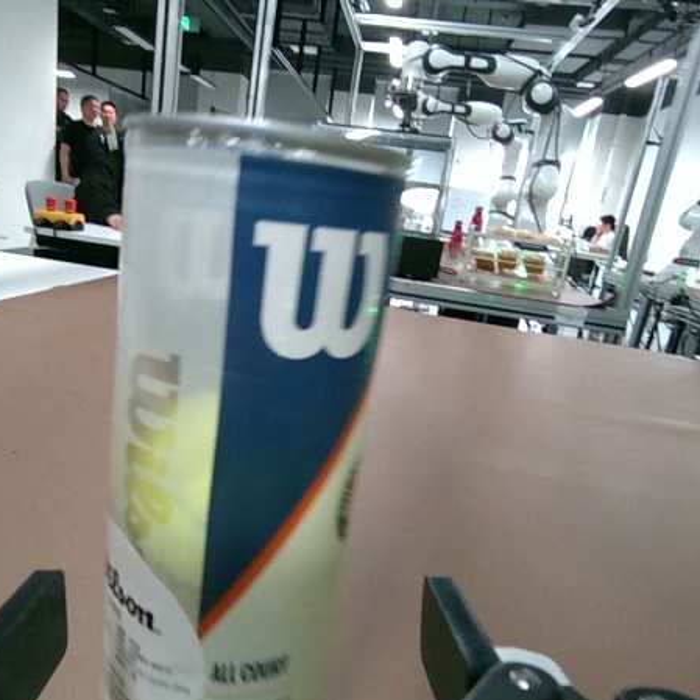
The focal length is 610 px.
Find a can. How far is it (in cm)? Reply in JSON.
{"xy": [237, 452], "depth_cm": 14.5}
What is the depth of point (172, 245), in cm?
13.6
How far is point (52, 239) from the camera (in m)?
2.02
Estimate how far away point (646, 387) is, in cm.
86.8
